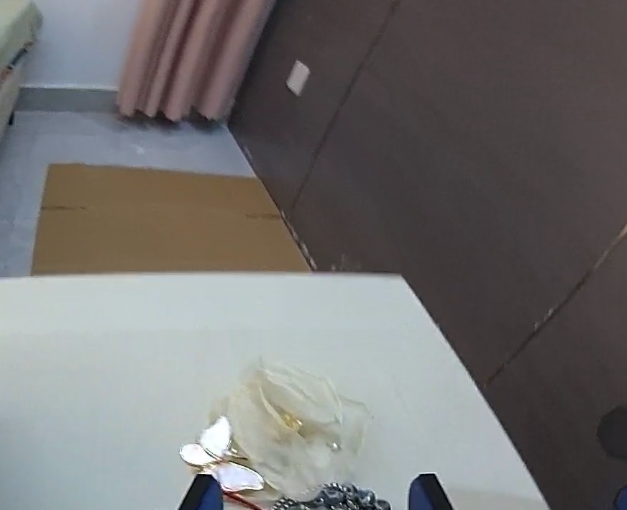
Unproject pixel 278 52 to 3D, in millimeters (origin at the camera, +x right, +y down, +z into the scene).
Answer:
(-114, -705, 1406)

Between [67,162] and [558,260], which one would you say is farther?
[67,162]

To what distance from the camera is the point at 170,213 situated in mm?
1118

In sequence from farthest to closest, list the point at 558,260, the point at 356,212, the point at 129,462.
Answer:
the point at 356,212
the point at 558,260
the point at 129,462

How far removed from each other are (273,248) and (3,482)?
1031 millimetres

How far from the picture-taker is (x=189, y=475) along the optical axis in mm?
177

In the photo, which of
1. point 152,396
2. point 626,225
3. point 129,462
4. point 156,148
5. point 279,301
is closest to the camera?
point 129,462

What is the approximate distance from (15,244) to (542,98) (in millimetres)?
1060

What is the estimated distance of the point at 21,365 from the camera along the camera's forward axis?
0.603ft

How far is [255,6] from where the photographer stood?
136.1 cm

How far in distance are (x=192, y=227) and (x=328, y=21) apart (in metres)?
0.712

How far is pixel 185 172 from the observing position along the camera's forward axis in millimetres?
1318

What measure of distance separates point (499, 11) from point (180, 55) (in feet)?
3.443

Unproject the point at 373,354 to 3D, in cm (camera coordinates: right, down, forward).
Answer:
(4.1, 6.7, 29.3)

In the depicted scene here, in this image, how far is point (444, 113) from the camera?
0.815 meters

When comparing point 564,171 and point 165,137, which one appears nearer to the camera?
point 564,171

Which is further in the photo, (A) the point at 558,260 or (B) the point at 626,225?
(A) the point at 558,260

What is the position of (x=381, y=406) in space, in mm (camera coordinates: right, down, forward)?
(42, 91, 257)

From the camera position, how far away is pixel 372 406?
0.254m

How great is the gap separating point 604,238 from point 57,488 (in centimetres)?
66.6

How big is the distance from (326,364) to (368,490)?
0.086 meters

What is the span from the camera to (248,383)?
0.228 meters

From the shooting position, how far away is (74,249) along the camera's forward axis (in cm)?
88.4
